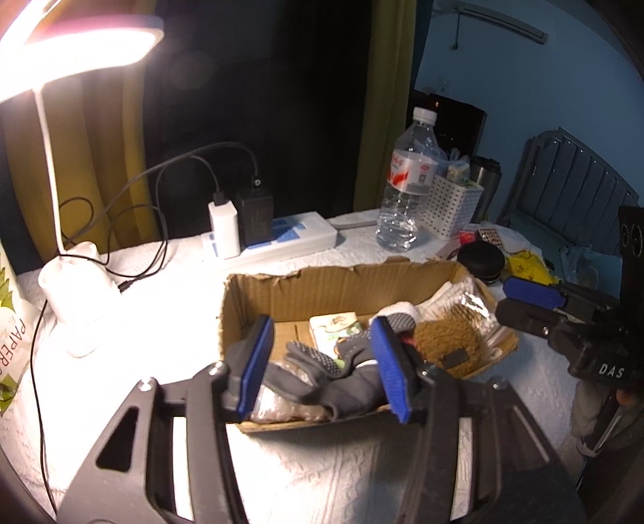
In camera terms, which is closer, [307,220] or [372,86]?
[307,220]

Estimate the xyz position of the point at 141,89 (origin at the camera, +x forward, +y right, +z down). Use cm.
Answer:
(25.4, -30.0, -28.6)

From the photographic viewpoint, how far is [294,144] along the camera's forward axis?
79.9cm

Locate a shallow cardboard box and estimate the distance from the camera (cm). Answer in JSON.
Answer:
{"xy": [281, 288], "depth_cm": 22.3}

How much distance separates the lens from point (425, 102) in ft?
4.37

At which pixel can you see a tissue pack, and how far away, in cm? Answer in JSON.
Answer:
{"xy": [333, 329], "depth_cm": 22.0}

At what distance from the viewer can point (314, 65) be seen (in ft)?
2.12

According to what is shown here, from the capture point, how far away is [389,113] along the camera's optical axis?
807 mm

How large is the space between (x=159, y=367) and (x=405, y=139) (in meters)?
0.39

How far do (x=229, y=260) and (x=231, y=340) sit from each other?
133 mm

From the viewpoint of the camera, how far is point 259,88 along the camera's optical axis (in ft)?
1.94

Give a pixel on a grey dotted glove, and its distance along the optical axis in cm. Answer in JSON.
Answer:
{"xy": [322, 369], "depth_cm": 15.6}

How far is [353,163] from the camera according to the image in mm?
946

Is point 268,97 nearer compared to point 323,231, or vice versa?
point 323,231

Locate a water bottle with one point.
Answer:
[407,189]

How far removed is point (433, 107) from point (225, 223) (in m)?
1.84

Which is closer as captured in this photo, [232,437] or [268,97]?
[232,437]

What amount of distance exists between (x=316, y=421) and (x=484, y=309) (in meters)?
0.18

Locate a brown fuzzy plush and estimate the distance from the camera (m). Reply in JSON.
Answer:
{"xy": [447, 341], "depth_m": 0.178}

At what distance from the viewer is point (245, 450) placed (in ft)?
0.47

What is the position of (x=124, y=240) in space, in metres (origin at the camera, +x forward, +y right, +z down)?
(0.385, -0.399, -0.040)

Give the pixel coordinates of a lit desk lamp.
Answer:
(76,290)

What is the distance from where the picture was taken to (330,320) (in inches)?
8.98
